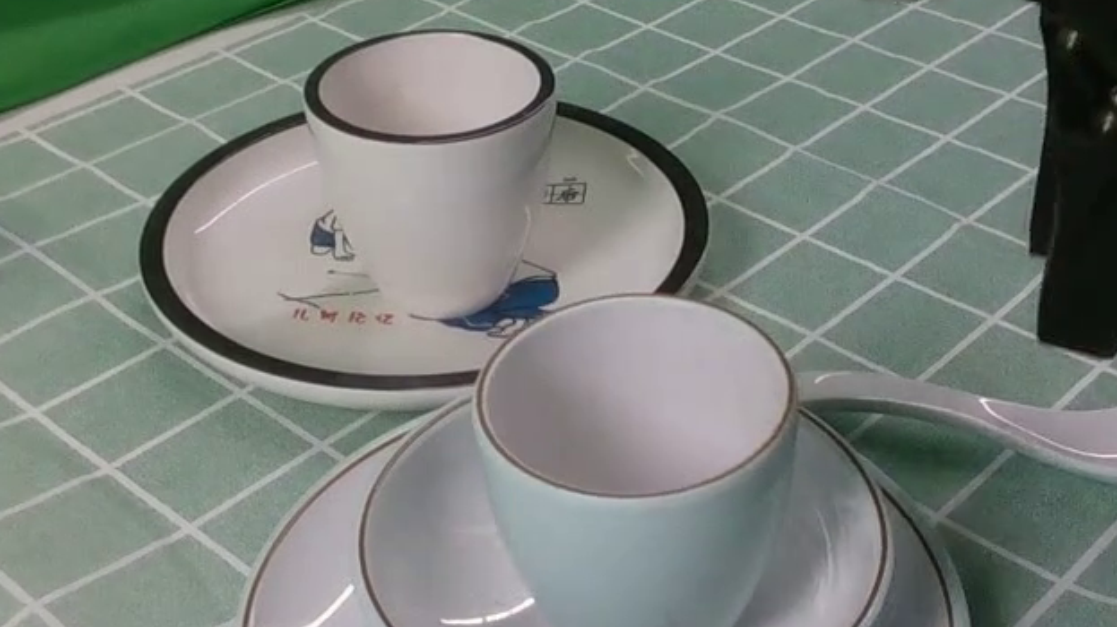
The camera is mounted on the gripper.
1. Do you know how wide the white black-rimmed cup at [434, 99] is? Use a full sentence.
The span of the white black-rimmed cup at [434, 99] from edge to edge is 6.7 centimeters.
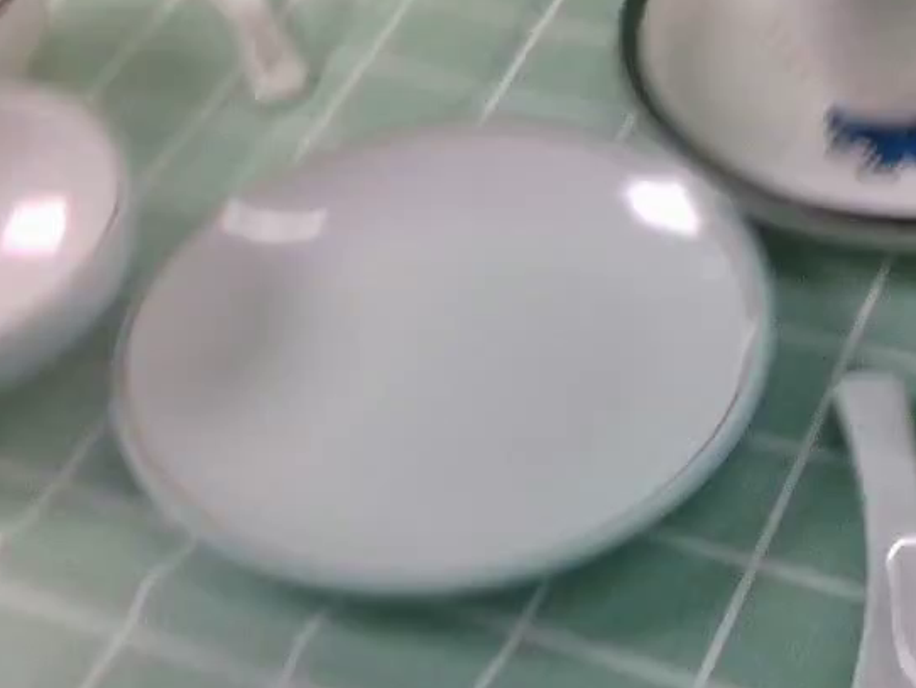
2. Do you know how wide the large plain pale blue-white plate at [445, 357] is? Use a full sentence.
The span of the large plain pale blue-white plate at [445, 357] from edge to edge is 18.0 centimeters.
